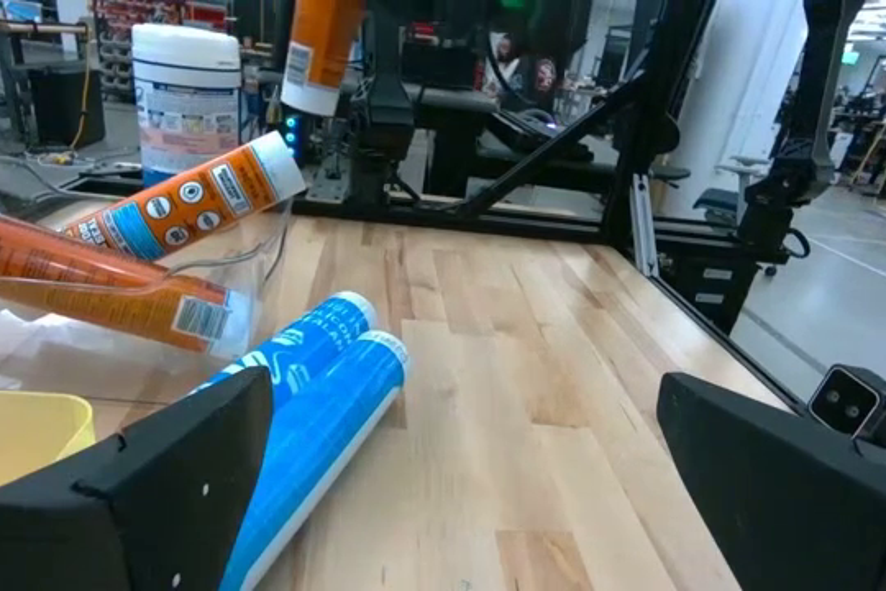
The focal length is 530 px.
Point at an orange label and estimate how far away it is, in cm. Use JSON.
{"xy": [17, 251], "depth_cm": 29.5}
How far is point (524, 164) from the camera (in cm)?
76.2
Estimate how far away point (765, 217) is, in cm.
77.5
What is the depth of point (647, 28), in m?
0.710
